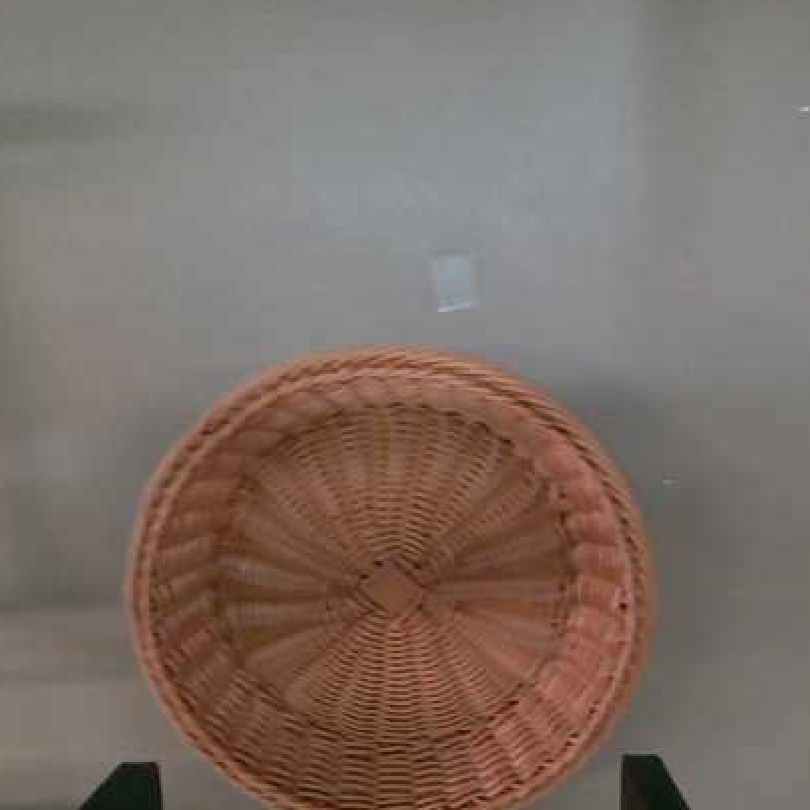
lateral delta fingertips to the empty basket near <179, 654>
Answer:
14.3 cm left
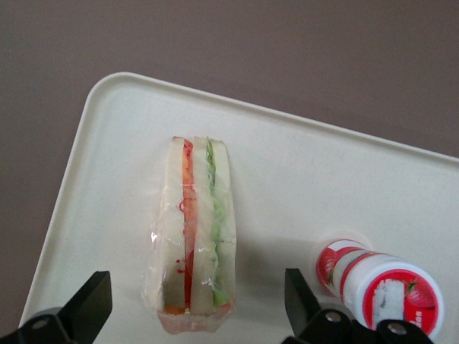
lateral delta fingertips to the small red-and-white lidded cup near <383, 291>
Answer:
11.1 cm right
